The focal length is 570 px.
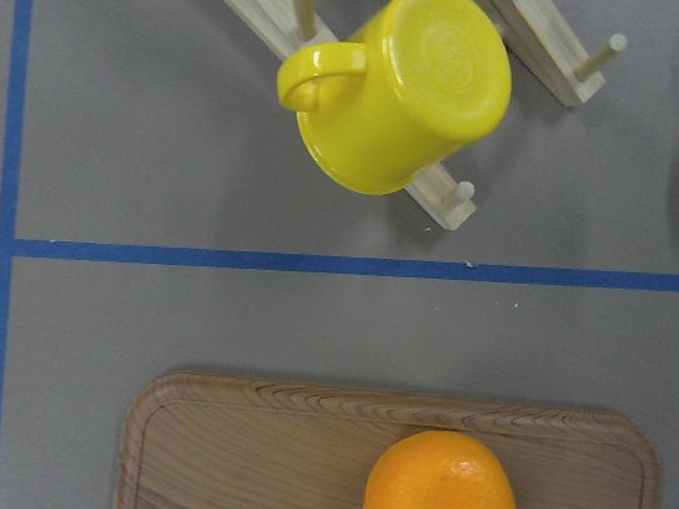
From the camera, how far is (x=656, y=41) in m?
0.333

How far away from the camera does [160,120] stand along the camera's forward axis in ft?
1.083

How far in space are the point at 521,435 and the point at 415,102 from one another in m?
0.197

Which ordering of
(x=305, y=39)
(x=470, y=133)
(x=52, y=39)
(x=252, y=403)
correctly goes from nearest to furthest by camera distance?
(x=470, y=133), (x=305, y=39), (x=252, y=403), (x=52, y=39)

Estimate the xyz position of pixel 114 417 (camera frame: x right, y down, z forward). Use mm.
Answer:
(-127, 92, 324)

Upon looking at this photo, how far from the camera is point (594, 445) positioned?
31.2cm

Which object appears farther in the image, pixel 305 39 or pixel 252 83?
pixel 252 83

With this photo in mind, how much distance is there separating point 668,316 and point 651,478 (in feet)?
0.301

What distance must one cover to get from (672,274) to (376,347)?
0.176m

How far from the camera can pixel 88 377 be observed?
0.325 meters

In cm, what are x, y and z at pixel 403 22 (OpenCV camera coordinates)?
(2.4, -8.7, 21.7)

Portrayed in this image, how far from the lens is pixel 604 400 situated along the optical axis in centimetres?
32.6

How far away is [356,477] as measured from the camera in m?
0.310

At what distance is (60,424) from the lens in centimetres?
32.4

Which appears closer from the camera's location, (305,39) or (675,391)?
(305,39)

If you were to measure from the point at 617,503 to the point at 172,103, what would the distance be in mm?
334

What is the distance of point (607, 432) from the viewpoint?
0.312 metres

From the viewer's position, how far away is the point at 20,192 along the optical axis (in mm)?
328

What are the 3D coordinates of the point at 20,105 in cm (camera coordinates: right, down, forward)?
(-18.0, -8.4, 33.0)

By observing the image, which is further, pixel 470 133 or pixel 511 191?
pixel 511 191

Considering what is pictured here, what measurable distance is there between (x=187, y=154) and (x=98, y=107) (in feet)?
0.186

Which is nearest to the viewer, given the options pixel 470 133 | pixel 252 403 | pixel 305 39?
pixel 470 133

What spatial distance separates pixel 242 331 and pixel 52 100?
0.554 feet
